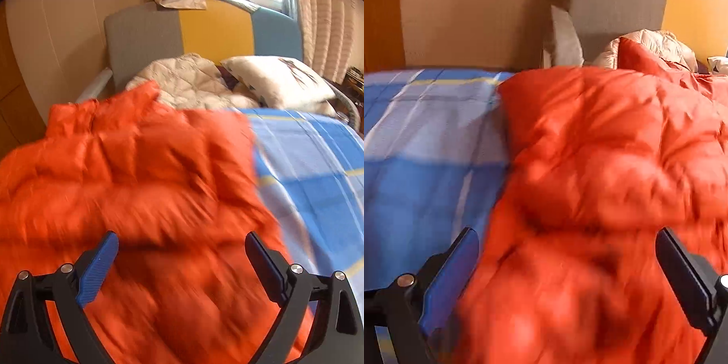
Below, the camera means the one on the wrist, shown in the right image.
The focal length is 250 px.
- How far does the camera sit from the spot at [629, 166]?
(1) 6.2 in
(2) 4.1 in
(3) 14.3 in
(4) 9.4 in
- (1)
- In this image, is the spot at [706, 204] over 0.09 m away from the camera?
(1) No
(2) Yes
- (2)
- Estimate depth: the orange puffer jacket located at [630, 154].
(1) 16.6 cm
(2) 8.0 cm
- (1)
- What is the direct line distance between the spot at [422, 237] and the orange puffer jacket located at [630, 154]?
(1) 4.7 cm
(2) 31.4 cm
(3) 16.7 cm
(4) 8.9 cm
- (3)
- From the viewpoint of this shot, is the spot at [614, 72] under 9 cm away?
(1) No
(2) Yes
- (1)
